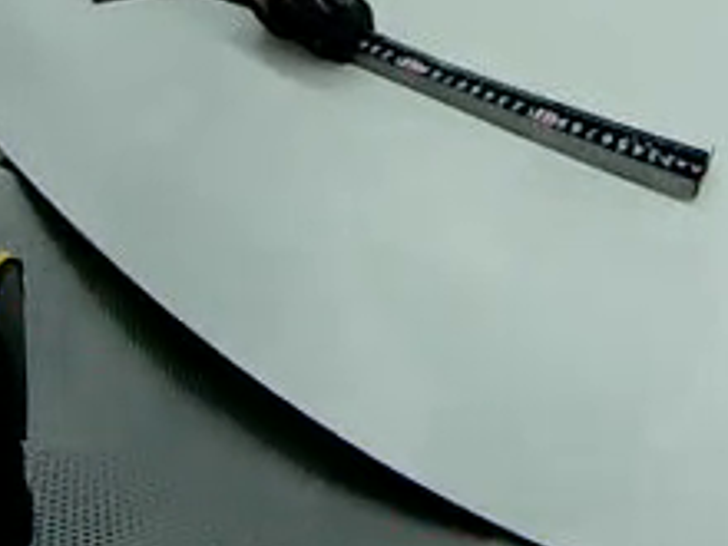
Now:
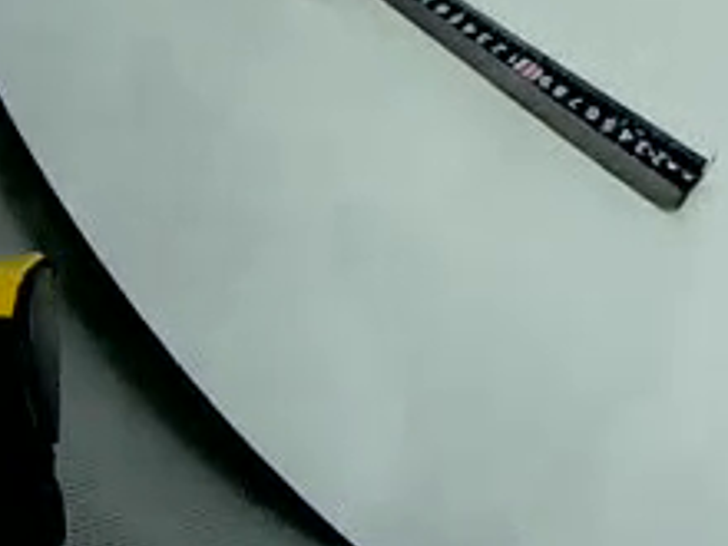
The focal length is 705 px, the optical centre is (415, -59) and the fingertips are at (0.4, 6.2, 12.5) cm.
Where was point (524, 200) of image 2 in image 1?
[566, 220]
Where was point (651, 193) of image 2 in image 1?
[668, 190]
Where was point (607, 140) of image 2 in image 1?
[624, 157]
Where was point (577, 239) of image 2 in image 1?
[617, 241]
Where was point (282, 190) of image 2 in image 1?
[363, 258]
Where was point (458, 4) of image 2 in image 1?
[474, 78]
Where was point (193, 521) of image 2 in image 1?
out of view
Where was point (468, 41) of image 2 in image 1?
[490, 106]
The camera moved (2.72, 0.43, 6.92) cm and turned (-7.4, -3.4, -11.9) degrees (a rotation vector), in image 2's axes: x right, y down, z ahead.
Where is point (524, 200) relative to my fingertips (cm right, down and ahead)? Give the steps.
Match in image 1: (566, 220)
Lens distortion: too large to triangulate
Depth by eye ≈ 30.7 cm
Right of the camera ≈ 5.0 cm
Down from the camera ≈ 11.9 cm
From the fingertips = (right, down, depth) - fingertips = (5.0, 11.9, 30.7) - (0.4, 6.2, 12.5) = (4.6, 5.7, 18.2) cm
Would closing now pinch that exact spot? no
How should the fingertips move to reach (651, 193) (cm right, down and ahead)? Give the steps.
Match in image 1: (668, 190)
Lens distortion: too large to triangulate
Depth by eye ≈ 29.8 cm
Right of the camera ≈ 10.9 cm
Down from the camera ≈ 11.6 cm
From the fingertips = (right, down, depth) - fingertips = (10.9, 11.6, 29.8) - (0.4, 6.2, 12.5) = (10.5, 5.4, 17.3) cm
Would closing now pinch that exact spot? no
